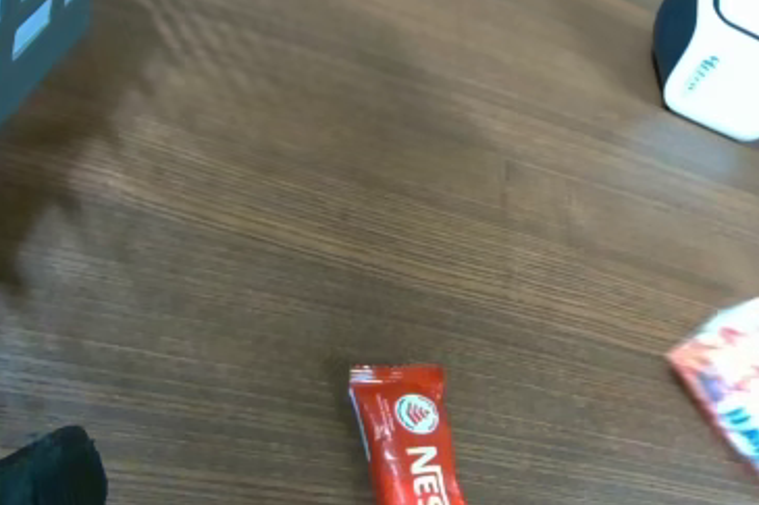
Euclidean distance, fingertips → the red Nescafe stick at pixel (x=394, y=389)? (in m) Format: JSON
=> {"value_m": 0.130}
